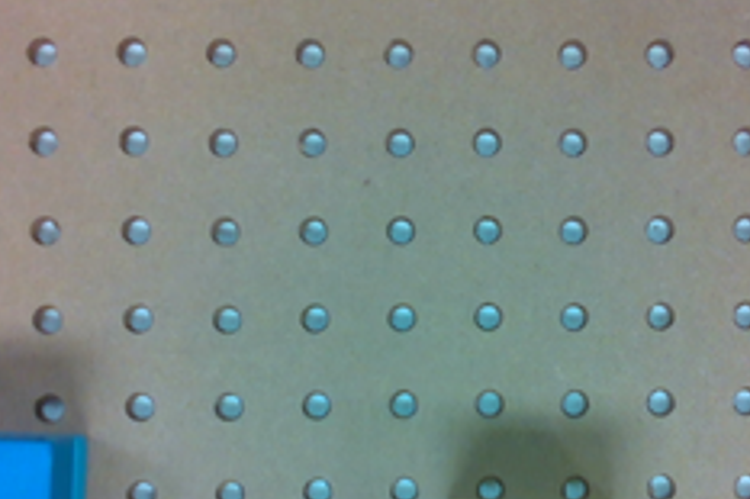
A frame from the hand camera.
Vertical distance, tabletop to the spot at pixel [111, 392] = 0 millimetres
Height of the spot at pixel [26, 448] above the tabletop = 29 millimetres
